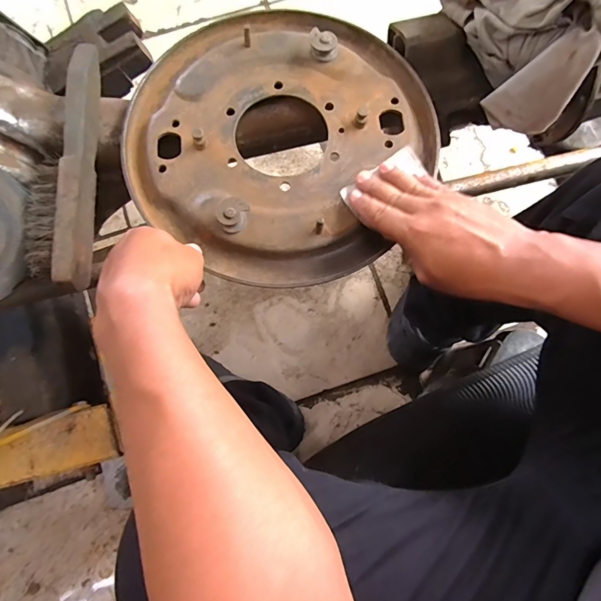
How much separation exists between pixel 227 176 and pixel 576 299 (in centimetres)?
30.2

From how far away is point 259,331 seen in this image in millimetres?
714

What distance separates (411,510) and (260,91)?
402 millimetres

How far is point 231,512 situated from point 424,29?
18.90 inches

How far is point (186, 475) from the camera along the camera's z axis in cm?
18.9

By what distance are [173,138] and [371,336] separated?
0.467m

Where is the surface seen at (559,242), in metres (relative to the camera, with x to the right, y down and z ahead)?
(0.180, -0.040, 0.276)

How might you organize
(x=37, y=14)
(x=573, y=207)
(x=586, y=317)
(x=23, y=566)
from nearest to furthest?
(x=586, y=317), (x=573, y=207), (x=23, y=566), (x=37, y=14)

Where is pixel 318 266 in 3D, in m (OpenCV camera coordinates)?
(0.017, -0.031, 0.371)

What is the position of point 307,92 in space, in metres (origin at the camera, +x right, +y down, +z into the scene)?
(0.008, -0.211, 0.403)

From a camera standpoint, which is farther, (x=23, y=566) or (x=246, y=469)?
(x=23, y=566)

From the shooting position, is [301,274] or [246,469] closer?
[246,469]

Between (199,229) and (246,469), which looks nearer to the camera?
(246,469)

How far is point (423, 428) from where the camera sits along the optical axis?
1.609 ft

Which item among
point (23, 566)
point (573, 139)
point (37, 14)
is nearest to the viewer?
point (23, 566)

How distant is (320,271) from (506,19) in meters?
0.291

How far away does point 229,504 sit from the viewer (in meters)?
0.184

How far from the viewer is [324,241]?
1.196 ft

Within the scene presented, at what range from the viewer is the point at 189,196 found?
37.4cm

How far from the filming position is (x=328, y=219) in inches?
14.44

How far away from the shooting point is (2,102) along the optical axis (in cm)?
36.5

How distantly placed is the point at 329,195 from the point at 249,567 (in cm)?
29.8

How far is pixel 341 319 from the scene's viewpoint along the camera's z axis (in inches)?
28.25
